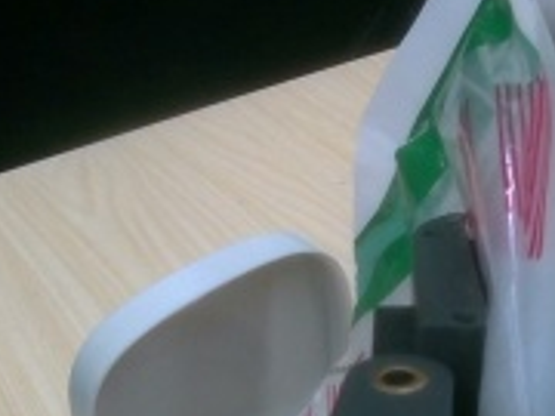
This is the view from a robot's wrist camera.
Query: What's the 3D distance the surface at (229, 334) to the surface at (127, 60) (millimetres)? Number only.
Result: 657
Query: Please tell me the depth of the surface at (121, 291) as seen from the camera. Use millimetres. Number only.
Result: 407
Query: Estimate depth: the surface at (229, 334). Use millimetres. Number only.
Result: 163
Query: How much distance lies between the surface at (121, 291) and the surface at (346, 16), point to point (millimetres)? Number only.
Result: 620
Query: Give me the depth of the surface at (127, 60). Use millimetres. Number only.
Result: 774
